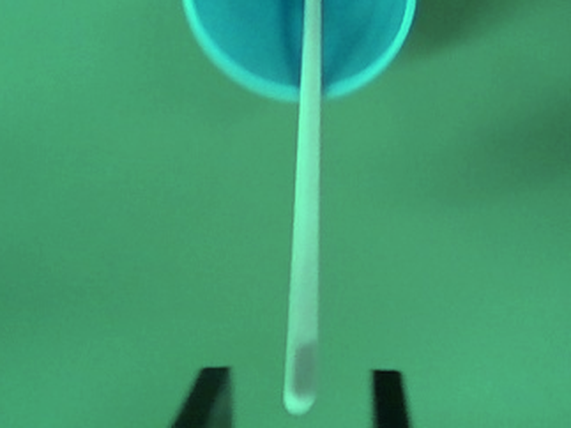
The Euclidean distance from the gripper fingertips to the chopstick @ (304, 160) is 73mm.
